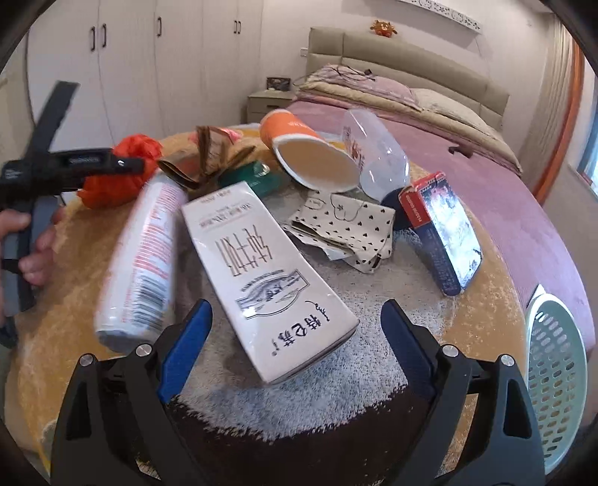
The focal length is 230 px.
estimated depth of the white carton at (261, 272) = 124 mm.
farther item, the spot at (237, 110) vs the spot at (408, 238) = The spot at (237, 110).
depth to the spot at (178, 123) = 1135 mm.
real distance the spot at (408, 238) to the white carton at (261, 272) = 140 mm.
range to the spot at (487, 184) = 786 mm.
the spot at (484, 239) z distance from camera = 196 mm.
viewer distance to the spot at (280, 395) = 109 mm.
